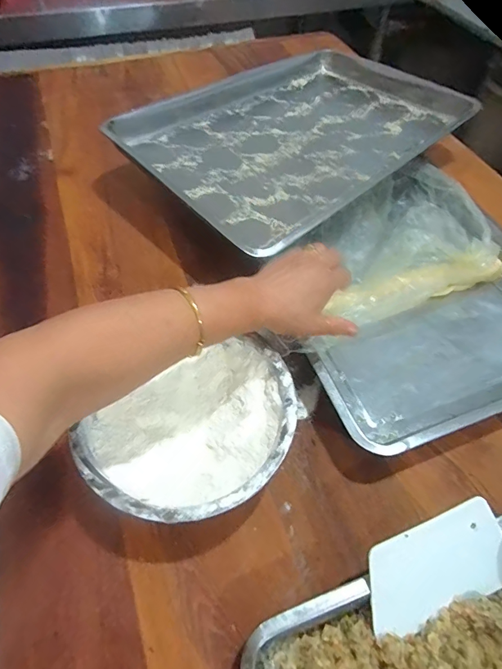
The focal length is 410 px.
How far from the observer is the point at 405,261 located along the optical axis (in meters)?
0.630

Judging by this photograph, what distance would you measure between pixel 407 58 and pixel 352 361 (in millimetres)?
1710

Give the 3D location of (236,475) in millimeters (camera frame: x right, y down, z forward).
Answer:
(-15, 146, 424)

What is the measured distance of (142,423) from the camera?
0.462 metres

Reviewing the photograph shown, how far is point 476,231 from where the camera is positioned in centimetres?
63.9

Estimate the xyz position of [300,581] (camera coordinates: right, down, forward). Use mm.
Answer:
(48, 238, 399)

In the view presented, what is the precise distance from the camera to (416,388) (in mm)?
519

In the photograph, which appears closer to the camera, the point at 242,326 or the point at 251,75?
the point at 242,326

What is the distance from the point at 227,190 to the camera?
2.145 feet

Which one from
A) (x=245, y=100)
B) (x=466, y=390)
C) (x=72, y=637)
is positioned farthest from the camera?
(x=245, y=100)

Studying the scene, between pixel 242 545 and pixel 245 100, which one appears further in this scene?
pixel 245 100

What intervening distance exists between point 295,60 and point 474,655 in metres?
1.029

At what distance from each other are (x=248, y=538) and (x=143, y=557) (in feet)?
0.347

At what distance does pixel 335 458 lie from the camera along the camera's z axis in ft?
1.560

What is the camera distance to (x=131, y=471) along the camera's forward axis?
0.405m

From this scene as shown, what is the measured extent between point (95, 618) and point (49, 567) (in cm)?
6.6

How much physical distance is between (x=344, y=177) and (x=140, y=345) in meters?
0.524

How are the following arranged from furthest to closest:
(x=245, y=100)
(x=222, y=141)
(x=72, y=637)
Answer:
(x=245, y=100)
(x=222, y=141)
(x=72, y=637)

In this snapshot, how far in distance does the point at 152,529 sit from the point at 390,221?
0.591 metres

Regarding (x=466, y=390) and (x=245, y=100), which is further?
(x=245, y=100)

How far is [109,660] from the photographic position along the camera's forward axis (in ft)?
1.185

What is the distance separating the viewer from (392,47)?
1.651 meters

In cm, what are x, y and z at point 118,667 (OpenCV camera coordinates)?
(-11.5, 28.9, 35.8)
